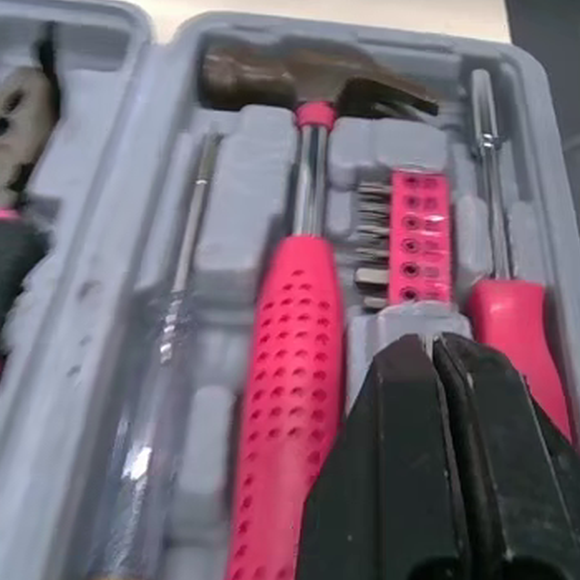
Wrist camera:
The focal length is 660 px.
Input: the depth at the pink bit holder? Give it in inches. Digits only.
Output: 6.8
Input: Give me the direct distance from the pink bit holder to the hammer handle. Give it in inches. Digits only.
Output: 2.3
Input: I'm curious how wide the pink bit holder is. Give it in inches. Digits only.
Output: 0.6
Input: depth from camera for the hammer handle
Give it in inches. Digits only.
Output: 5.6
